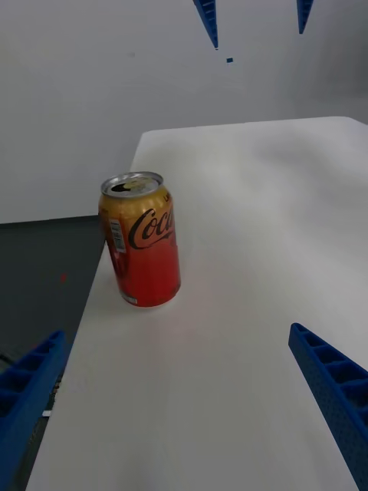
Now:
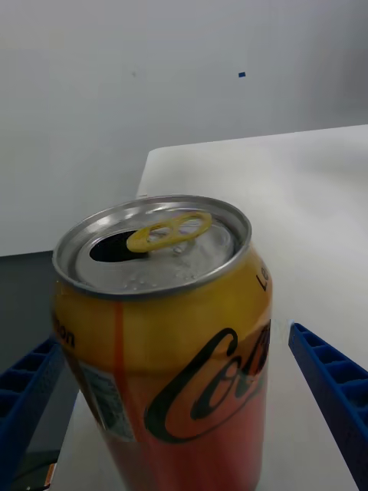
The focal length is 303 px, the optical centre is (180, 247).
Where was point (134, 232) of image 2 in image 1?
[126, 183]
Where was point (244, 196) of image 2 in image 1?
[207, 172]
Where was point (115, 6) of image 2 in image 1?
out of view
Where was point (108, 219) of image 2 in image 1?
[117, 178]
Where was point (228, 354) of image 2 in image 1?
[152, 216]
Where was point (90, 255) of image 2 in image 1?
[111, 189]
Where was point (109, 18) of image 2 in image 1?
[107, 3]
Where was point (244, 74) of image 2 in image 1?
[231, 59]
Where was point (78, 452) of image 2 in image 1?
[99, 287]
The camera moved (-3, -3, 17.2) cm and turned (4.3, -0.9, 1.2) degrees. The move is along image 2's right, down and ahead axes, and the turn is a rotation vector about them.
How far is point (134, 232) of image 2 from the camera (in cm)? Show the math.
Match in image 1: (126, 183)
Lens distortion: small
Corrected for the turn = (126, 183) rotated by (-4.3, 0.9, -1.2) degrees = (130, 208)
Parallax in y = 208 - 232 = -24 px
Pixels from centre = 208 - 247 = -39 px
Depth = (focal length · move down - pixels from centre · move ahead) / parallax = (303 · (-3) - (-39) · 17.2) / (-24) = (-909 - (-670.8)) / (-24) = -238.2 / (-24) = 9.9 cm
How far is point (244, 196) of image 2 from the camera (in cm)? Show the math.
Match in image 1: (207, 172)
Lens distortion: small
Corrected for the turn = (207, 172) rotated by (-4.3, 0.9, -1.2) degrees = (210, 195)
Parallax in x = 210 - 244 = -34 px
Pixels from centre = 210 - 180 = 30 px
Depth = (focal length · move right - pixels from centre · move ahead) / parallax = (303 · (-3) - 30 · 17.2) / (-34) = (-909 - 516) / (-34) = -1425 / (-34) = 41.9 cm
